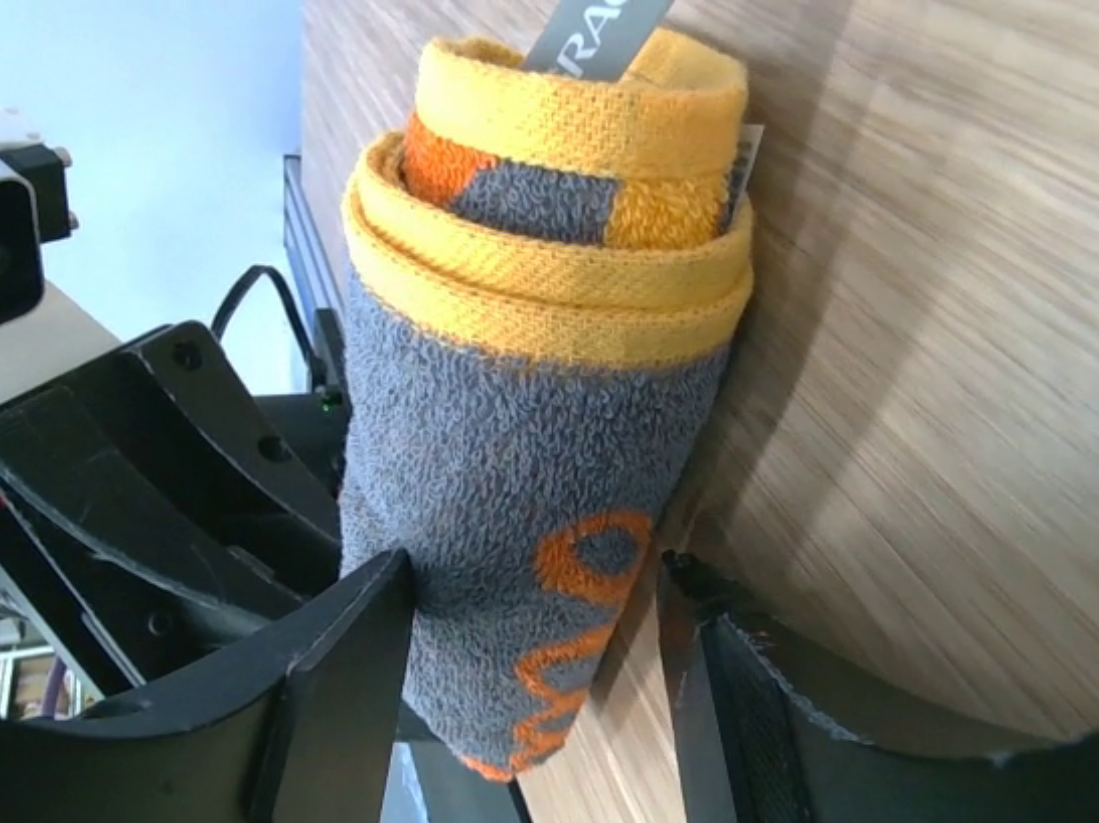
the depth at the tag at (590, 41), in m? 0.105
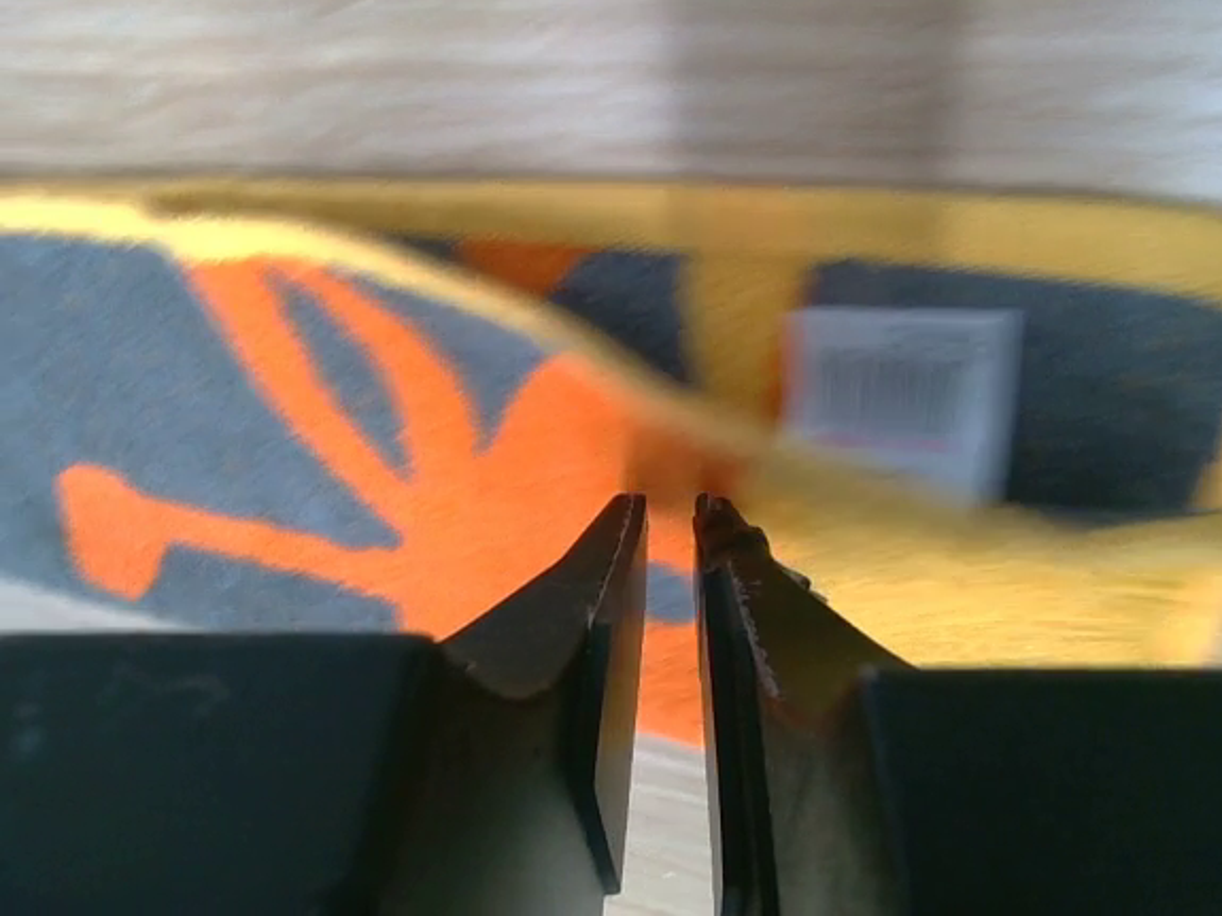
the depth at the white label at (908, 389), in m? 0.130
